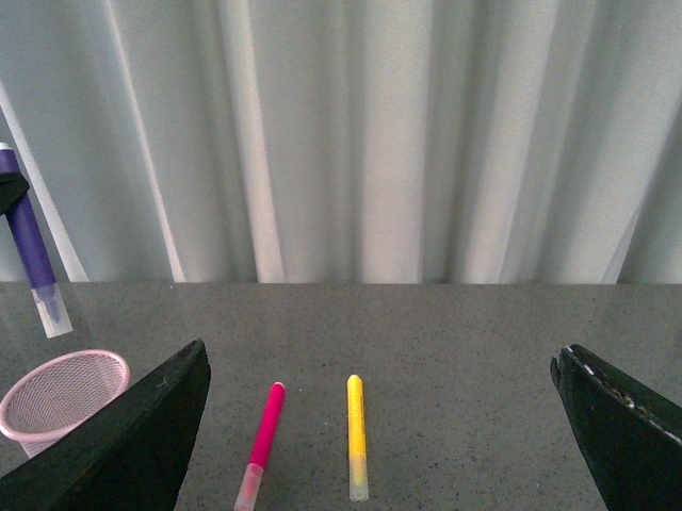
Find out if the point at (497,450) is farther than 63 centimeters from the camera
nope

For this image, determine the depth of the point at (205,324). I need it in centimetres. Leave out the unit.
57.1

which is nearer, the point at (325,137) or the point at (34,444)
point at (34,444)

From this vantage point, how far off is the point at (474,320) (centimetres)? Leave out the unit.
56.8

